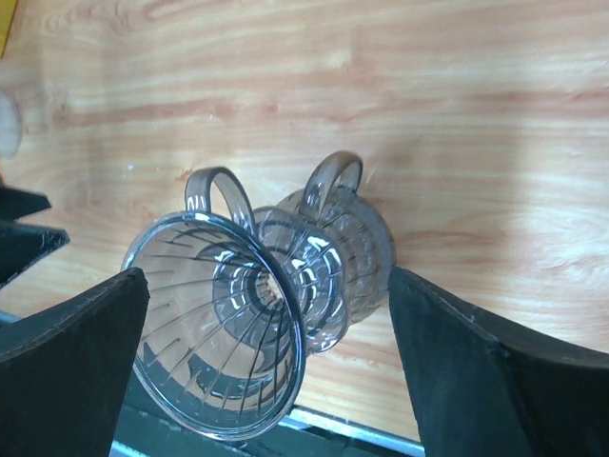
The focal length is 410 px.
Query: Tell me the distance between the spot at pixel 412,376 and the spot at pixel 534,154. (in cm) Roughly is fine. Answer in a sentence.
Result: The 3D distance between the spot at pixel 412,376 and the spot at pixel 534,154 comes to 20 cm.
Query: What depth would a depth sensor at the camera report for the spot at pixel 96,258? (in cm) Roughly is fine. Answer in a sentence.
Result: In this image, the depth of the spot at pixel 96,258 is roughly 46 cm.
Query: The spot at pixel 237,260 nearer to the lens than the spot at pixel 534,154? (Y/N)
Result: Y
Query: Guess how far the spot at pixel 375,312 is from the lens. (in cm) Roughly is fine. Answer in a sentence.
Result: The distance from the camera to the spot at pixel 375,312 is 33 cm.
